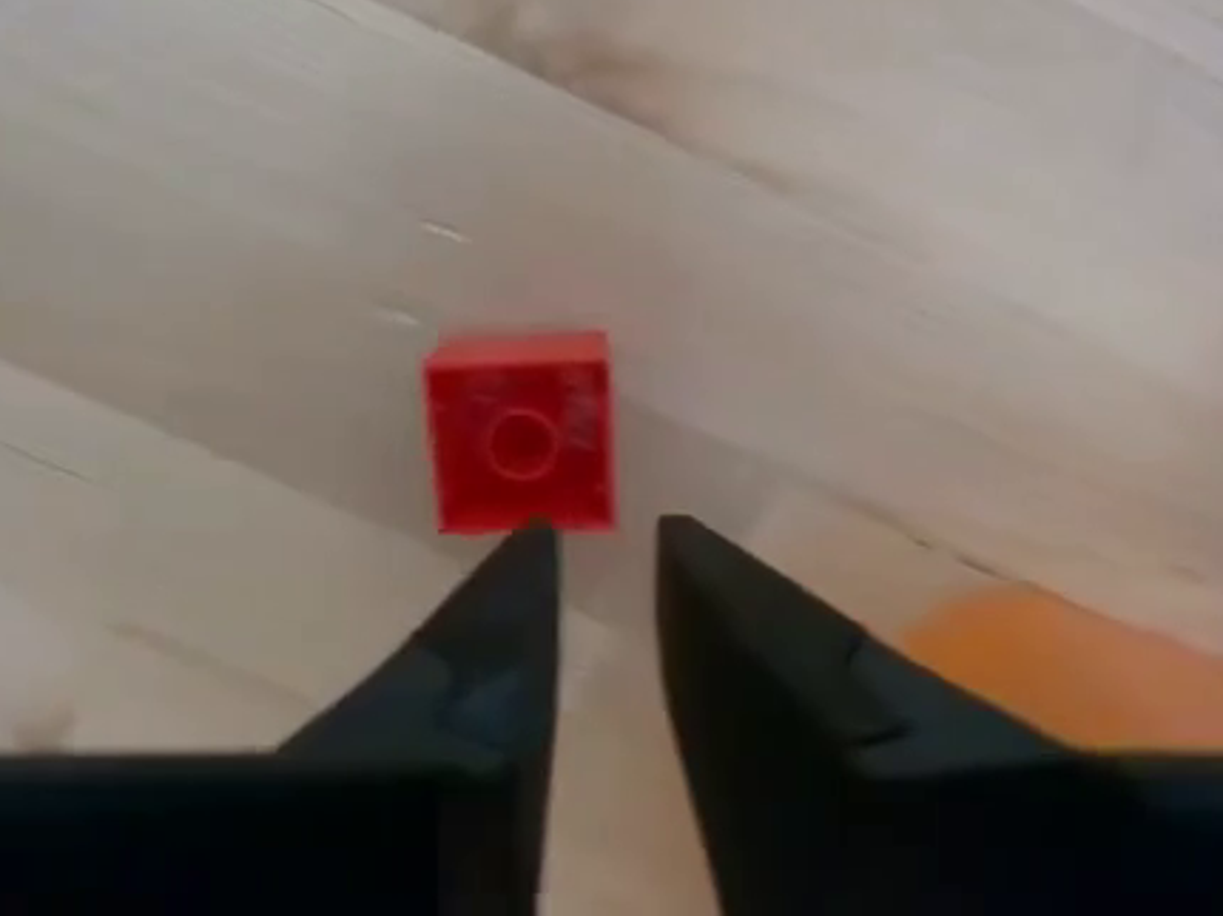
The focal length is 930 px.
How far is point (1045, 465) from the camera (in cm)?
18.0
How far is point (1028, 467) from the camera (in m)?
0.180
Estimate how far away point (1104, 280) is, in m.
0.168
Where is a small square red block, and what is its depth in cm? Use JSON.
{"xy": [519, 388], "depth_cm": 15.6}
